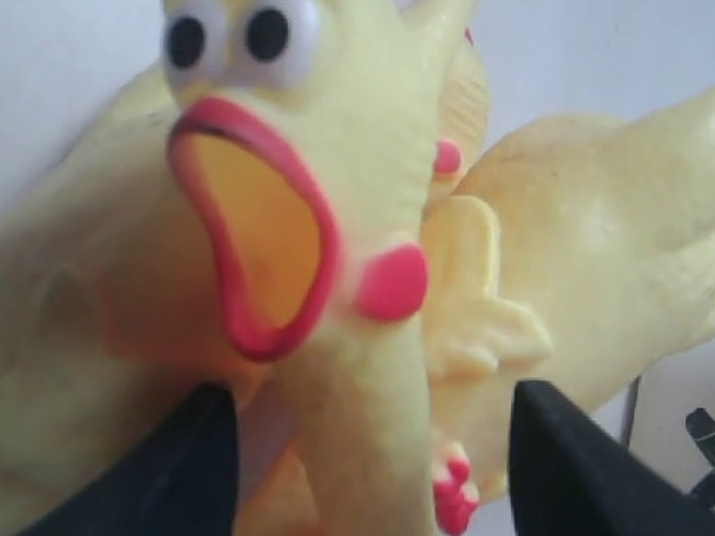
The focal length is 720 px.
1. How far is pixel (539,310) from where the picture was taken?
About 172 mm.
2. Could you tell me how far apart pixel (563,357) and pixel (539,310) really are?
About 14 mm.
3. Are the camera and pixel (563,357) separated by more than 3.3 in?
Yes.
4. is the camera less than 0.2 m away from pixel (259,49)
Yes.
